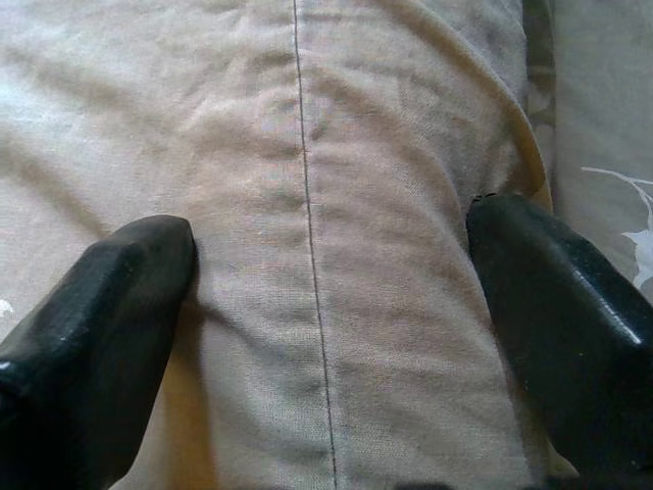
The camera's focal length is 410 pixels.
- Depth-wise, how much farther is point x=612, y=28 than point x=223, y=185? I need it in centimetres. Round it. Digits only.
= 12
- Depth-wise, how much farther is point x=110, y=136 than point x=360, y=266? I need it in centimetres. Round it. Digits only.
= 3
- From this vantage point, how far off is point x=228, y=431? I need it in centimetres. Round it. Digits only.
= 8
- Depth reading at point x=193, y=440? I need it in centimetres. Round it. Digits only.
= 9
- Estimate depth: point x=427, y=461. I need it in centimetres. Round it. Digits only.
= 7
